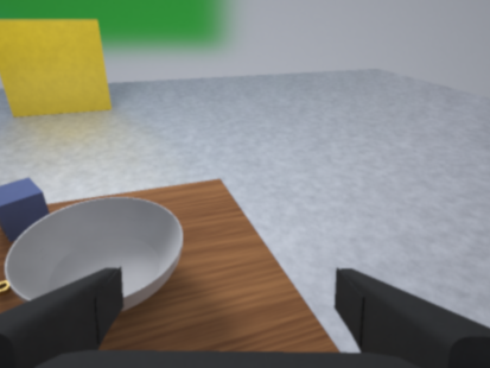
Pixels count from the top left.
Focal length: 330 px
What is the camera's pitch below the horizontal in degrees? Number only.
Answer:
29
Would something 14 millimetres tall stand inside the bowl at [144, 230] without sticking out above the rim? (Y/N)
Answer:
Y
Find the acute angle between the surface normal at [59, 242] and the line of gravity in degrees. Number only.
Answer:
45
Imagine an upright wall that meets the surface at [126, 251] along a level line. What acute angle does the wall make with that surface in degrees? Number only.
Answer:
90
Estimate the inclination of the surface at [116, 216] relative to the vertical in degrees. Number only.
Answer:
34
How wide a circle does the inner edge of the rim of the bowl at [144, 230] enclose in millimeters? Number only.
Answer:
118
